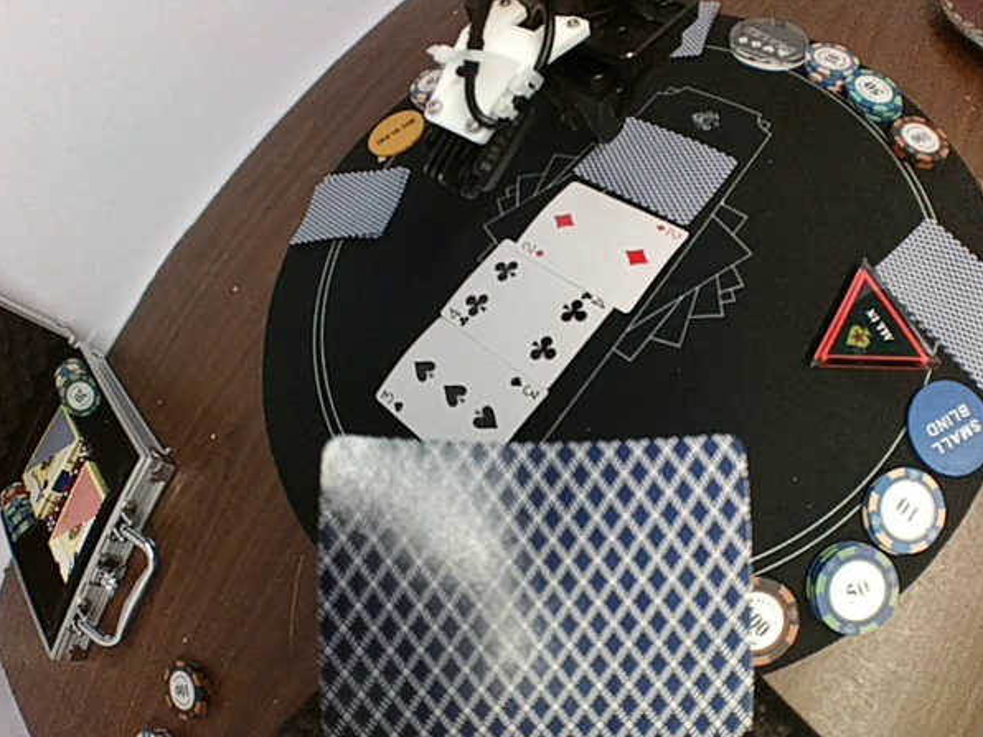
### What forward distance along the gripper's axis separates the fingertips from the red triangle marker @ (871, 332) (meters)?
0.175 meters

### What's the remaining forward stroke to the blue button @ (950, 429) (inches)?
5.2 inches

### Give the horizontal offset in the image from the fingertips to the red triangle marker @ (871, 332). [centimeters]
16.5 centimeters right

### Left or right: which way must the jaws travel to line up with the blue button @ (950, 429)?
Right

